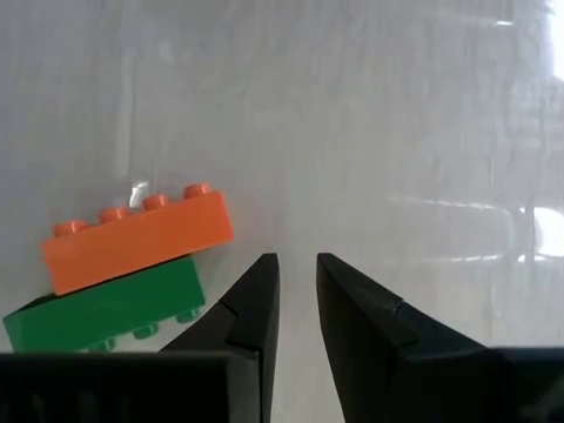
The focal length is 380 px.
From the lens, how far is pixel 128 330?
0.437 ft

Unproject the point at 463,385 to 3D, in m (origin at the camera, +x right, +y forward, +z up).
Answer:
(0.021, 0.044, -0.020)

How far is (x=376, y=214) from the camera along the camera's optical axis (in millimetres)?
197

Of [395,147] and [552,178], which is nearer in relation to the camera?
[395,147]

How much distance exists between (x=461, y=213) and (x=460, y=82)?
0.073 m

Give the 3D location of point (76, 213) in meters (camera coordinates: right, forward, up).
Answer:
(-0.087, 0.158, -0.001)

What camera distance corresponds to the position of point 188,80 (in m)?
0.173

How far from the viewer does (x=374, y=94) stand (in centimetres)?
20.0

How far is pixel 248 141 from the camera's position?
18.0 cm

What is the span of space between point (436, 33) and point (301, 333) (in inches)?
6.97

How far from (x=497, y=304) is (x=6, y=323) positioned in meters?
0.230

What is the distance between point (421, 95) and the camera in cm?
20.8

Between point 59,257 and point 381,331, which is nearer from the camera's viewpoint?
point 381,331

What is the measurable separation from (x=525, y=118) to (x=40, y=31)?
0.257 m

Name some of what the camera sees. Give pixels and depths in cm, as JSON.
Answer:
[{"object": "orange block", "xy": [136, 240], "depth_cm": 13.5}, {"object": "green block", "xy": [108, 310], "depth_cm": 13.1}]

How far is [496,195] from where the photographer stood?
0.218 m

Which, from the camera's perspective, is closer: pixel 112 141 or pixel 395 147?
pixel 112 141

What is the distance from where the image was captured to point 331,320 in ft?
0.299
